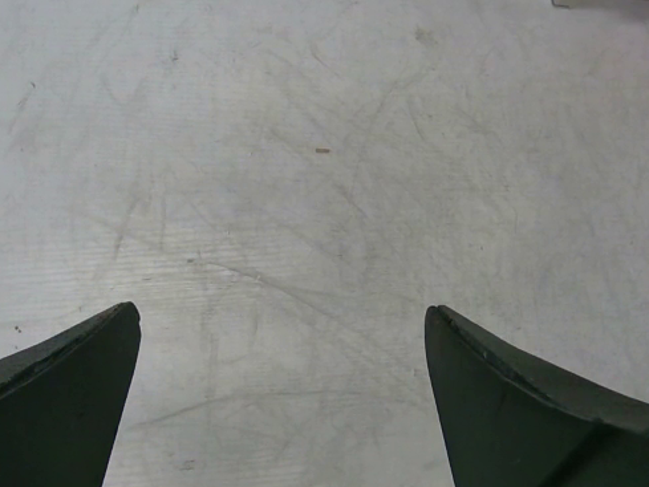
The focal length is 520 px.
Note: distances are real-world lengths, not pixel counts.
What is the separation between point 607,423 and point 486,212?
0.348m

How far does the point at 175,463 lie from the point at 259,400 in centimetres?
6.5

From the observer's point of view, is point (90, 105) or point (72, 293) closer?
point (72, 293)

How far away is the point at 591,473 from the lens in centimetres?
6.5

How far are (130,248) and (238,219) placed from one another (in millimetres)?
74

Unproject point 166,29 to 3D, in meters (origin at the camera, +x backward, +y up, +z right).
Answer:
(-0.369, 0.152, -0.113)

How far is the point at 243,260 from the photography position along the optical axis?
35.3 cm

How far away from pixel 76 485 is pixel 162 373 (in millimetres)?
233

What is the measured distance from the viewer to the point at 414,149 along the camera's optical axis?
0.398 meters

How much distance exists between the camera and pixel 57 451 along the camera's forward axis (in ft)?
0.316

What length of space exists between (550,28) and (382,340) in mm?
299

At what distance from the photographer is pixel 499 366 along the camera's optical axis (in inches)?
3.83

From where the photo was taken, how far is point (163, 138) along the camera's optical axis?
1.164 ft

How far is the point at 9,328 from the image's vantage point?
0.312m

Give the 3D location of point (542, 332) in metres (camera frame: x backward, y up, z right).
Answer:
(-0.395, -0.067, 0.163)

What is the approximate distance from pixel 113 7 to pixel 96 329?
12.75 inches

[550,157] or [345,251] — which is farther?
[550,157]

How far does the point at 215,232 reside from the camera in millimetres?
352

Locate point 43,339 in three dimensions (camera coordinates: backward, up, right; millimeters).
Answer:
(-315, -60, -176)

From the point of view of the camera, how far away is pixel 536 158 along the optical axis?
421 millimetres

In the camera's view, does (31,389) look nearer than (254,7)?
Yes

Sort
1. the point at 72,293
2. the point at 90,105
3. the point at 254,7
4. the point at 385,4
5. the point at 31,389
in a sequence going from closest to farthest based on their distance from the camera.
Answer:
the point at 31,389, the point at 72,293, the point at 90,105, the point at 254,7, the point at 385,4

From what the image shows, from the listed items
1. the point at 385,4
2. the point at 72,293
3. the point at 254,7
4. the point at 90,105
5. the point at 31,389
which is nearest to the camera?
the point at 31,389
